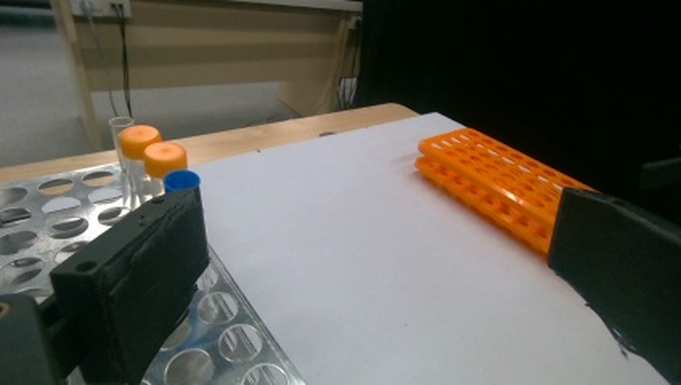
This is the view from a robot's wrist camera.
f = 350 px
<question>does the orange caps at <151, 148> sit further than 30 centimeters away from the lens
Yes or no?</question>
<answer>no</answer>
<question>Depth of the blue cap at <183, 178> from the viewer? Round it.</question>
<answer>approx. 17 centimeters</answer>
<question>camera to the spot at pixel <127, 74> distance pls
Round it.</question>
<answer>approx. 133 centimeters</answer>
